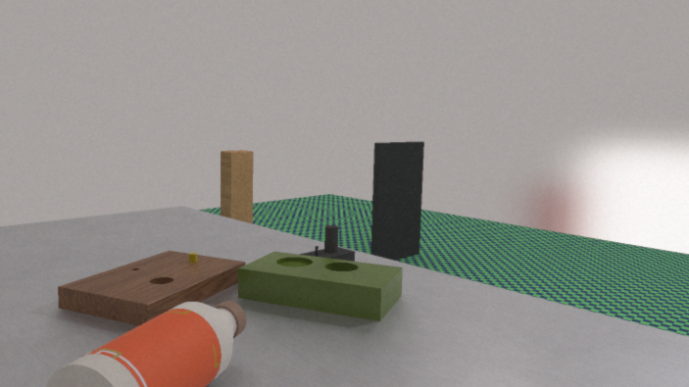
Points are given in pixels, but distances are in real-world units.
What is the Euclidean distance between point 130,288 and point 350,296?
221 millimeters
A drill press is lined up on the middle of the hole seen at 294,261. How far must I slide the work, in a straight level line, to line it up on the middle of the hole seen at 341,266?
56 millimeters
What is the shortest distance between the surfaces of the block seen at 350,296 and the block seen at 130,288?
27 millimeters
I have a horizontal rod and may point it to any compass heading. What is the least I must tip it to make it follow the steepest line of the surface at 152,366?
49°
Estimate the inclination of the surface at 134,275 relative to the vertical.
89°
